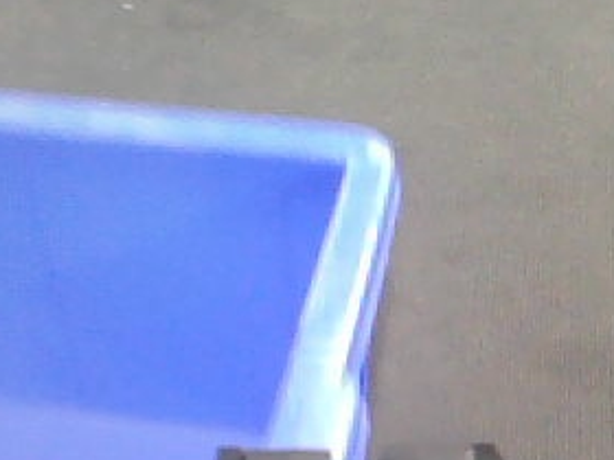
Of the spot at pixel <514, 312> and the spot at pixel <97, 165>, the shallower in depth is the spot at pixel <97, 165>.
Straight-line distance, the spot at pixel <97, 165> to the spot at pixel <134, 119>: 22 mm.
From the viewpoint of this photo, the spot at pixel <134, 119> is 407 mm away.
